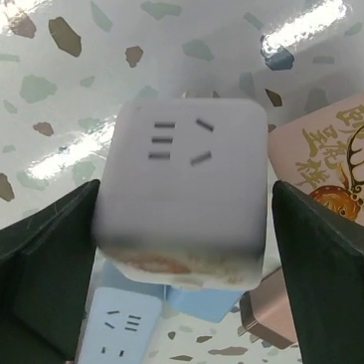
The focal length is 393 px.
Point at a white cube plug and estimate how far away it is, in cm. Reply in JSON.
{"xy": [184, 183], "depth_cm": 12.9}
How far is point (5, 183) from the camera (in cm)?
23.5
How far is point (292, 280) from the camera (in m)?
0.123
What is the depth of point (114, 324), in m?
0.256
